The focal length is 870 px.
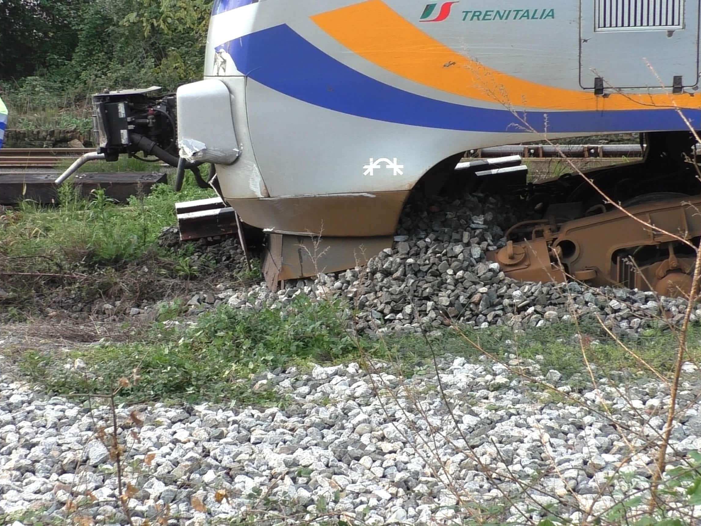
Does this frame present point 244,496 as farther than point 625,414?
No

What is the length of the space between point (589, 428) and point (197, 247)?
4.21 metres

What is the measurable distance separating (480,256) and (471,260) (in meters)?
0.08

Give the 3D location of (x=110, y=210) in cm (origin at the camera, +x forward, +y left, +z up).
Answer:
(810, 223, 49)

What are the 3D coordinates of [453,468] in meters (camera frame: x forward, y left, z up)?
(3.17, -0.37, -0.75)

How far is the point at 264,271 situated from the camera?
627cm

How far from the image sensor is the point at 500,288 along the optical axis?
209 inches

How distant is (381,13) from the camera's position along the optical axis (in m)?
4.98

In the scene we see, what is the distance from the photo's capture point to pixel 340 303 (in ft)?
16.9

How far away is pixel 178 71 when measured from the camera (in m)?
18.5

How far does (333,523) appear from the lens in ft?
9.07

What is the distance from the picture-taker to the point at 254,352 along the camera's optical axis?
470 centimetres

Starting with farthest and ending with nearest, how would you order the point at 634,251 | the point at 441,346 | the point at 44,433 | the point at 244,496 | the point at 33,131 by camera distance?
the point at 33,131, the point at 634,251, the point at 441,346, the point at 44,433, the point at 244,496

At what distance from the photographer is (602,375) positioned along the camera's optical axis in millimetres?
4272

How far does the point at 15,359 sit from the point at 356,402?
1971 millimetres

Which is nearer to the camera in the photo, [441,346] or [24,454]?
[24,454]

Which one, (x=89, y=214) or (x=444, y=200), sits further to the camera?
(x=89, y=214)

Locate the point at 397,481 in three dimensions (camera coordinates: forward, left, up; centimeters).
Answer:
(312, -17, -78)

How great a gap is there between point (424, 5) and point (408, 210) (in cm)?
135

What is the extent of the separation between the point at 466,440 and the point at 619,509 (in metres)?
1.16

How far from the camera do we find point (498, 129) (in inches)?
197

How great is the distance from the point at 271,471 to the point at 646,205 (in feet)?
11.2

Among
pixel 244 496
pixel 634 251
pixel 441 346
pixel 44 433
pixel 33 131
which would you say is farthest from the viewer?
pixel 33 131
